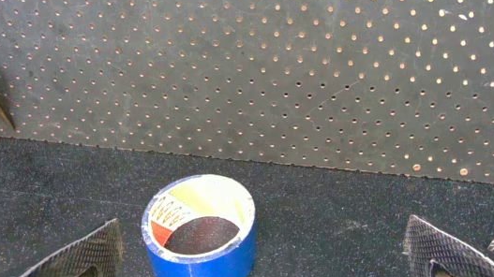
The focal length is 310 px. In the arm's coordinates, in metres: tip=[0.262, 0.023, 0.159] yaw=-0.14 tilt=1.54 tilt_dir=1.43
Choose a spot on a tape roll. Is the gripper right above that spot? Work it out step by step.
Tape roll: pixel (202, 267)
Spot straight below the gripper: below the picture
Gap right in the picture ≈ -0.041 m
Gap up in the picture ≈ 0.061 m
Picture right, in the arm's axes = (cos(yaw), sin(yaw)) = (cos(-0.14), sin(-0.14)) = (0.990, -0.140)
Picture up, in the arm's axes = (-sin(yaw), cos(yaw)) = (0.140, 0.990)
Move = gap right × picture right + gap up × picture up = -0.041 × (0.990, -0.140) + 0.061 × (0.140, 0.990) = (-0.032, 0.066) m
Goal = tip + move = (0.262, 0.023) + (-0.032, 0.066) = (0.230, 0.089) m
Distance to move = √((-0.032)² + 0.066²) = 0.073 m
Lined up (within 0.02 m)? 0.073 ≥ 0.02, so no
